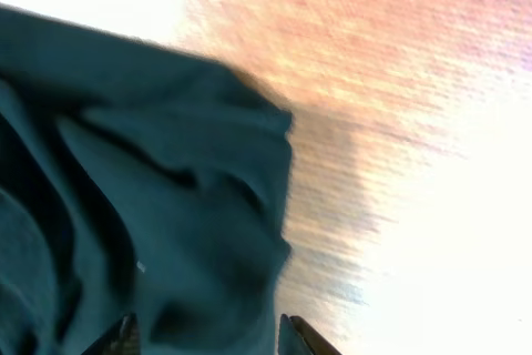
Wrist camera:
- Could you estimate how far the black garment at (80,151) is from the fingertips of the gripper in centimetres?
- 8.6 cm
